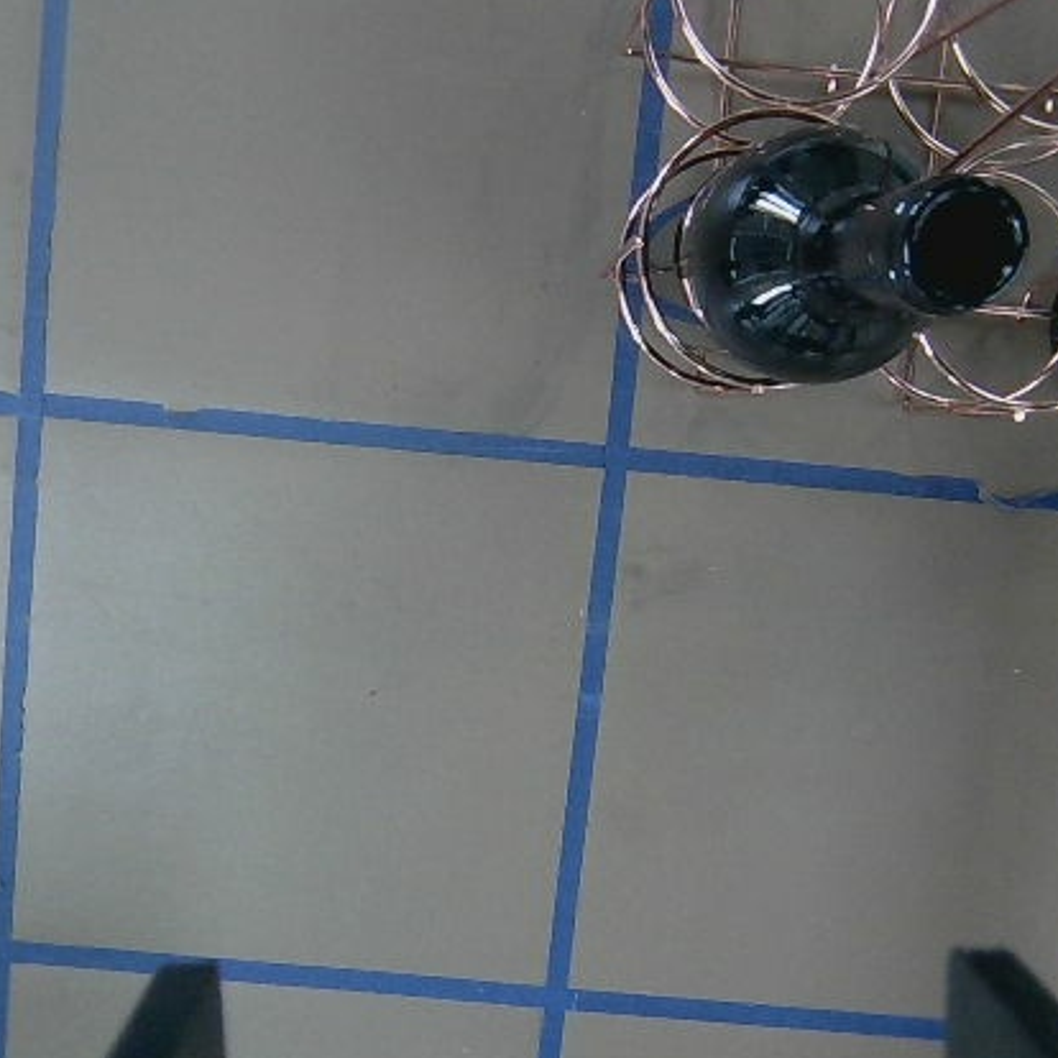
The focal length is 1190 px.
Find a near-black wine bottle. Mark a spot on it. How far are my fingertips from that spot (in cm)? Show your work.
Where the fingertips would meet: at (575, 972), depth ≈ 16.0 cm
Near-black wine bottle: at (821, 249), depth ≈ 29.4 cm
Forward = object depth − fingertip depth = 29.4 − 16.0 = 13.4 cm
Right of the fingertips ≈ 7.1 cm
Down from the fingertips ≈ -13.1 cm
Straight-line distance = √(forward² + right² + down²) = √(13.4² + 7.1² + (-13.1)²) = 20.0 cm
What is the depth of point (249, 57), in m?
0.477
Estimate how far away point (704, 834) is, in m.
0.517
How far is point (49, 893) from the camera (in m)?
0.517
